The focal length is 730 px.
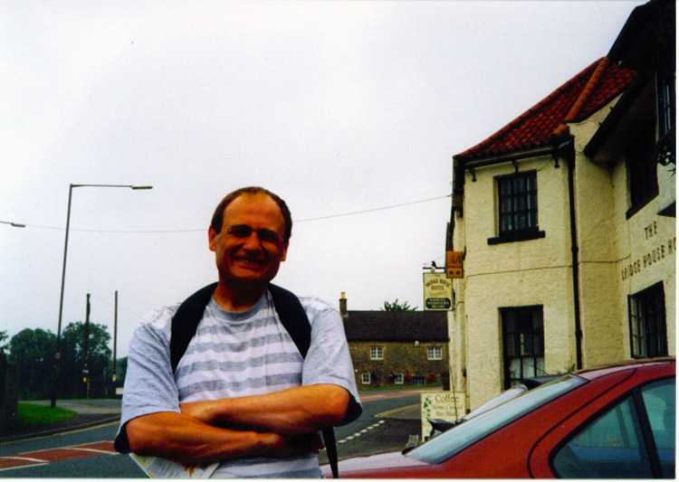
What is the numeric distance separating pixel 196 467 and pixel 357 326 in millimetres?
67820

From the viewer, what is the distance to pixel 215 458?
2.04 meters

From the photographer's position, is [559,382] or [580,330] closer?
[559,382]

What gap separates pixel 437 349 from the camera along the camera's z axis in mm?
70062

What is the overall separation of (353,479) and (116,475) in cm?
918

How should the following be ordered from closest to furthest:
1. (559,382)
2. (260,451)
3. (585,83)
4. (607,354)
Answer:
1. (260,451)
2. (559,382)
3. (607,354)
4. (585,83)

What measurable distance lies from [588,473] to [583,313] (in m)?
12.5

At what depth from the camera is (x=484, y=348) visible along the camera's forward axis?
16344 mm

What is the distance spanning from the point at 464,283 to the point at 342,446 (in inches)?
228

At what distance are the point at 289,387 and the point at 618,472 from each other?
172cm

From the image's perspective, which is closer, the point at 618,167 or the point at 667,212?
the point at 667,212

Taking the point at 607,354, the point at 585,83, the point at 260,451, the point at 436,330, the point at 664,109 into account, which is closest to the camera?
the point at 260,451

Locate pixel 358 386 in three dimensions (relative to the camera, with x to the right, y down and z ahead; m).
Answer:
(1.71, 12.84, 64.31)

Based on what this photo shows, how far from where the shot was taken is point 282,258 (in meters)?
2.30

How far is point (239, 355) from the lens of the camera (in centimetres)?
215

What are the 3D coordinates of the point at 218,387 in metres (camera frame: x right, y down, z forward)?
(-0.35, 0.43, 2.13)

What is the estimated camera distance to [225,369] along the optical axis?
2145mm

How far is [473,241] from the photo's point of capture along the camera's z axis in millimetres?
16672

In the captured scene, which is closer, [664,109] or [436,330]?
[664,109]

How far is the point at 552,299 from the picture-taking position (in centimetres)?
1539

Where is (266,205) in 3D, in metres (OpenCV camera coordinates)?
(-0.23, -0.11, 2.27)

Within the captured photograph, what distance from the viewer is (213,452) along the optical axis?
203 cm

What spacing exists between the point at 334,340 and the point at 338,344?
18 mm
